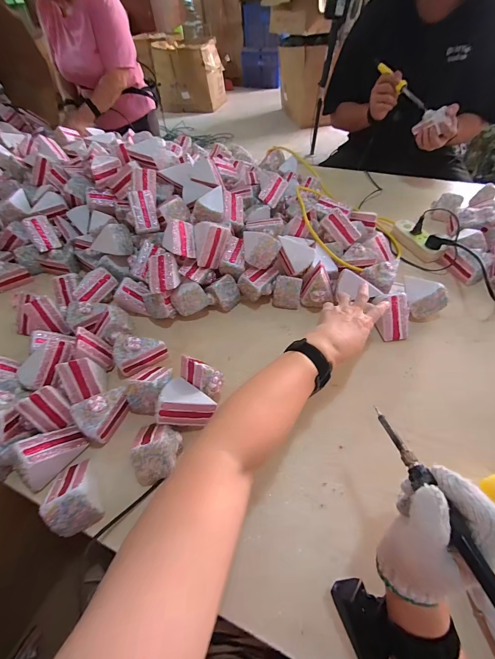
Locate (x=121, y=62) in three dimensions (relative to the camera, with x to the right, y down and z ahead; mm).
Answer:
(-493, -1049, 1124)

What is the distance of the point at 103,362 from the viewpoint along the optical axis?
52.0 centimetres

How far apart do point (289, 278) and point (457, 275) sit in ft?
1.288

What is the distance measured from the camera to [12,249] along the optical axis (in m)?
0.692

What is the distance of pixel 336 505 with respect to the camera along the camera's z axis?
395 mm

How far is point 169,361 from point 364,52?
108.3cm

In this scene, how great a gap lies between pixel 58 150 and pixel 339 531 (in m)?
1.145

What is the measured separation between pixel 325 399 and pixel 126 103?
1.455m

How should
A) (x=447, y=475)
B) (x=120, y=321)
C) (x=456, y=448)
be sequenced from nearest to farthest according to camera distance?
1. (x=447, y=475)
2. (x=456, y=448)
3. (x=120, y=321)

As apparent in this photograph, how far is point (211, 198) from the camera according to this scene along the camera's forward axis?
2.113 feet

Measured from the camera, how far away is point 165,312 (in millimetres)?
573

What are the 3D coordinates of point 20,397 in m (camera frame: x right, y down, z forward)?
(-0.358, 0.106, 0.451)

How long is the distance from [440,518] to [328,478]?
20.5cm

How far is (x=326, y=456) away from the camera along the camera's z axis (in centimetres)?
43.4

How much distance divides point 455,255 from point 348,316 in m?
0.398

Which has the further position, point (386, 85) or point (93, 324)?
point (386, 85)

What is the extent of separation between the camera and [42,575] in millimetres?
680

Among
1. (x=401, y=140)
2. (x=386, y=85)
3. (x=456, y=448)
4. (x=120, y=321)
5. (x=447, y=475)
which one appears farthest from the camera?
(x=401, y=140)

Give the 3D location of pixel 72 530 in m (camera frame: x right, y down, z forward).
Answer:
(-0.228, 0.262, 0.374)

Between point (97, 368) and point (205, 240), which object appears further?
point (205, 240)

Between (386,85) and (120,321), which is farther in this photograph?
(386,85)

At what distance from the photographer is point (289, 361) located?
34.9 centimetres

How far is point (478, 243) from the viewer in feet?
2.068
